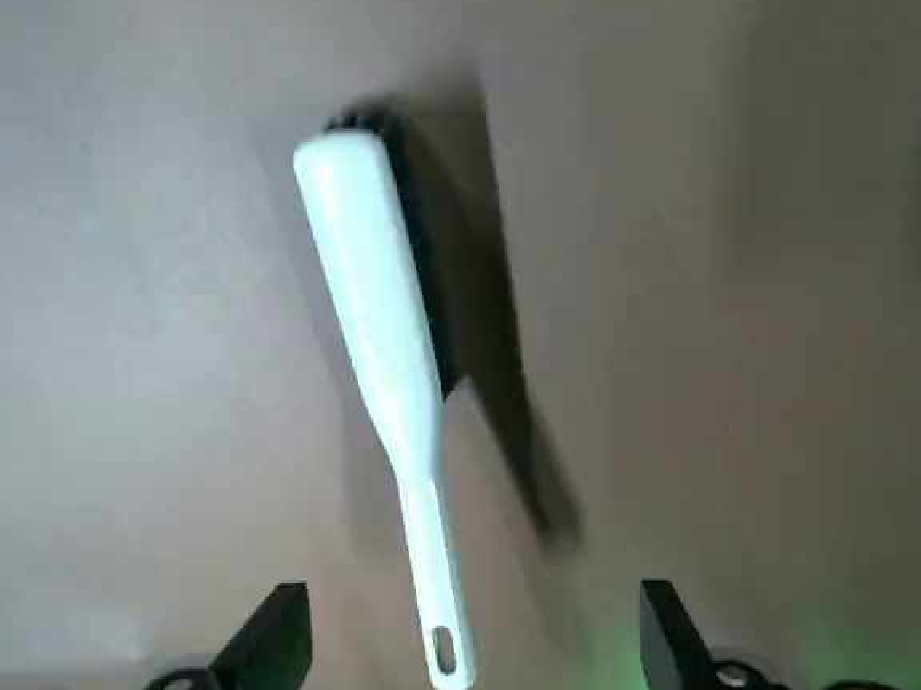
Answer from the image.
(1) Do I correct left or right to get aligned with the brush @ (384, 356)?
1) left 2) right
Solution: 1)
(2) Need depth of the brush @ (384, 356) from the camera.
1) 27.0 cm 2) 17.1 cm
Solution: 1)
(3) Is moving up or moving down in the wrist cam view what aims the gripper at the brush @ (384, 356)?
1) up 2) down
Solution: 1)
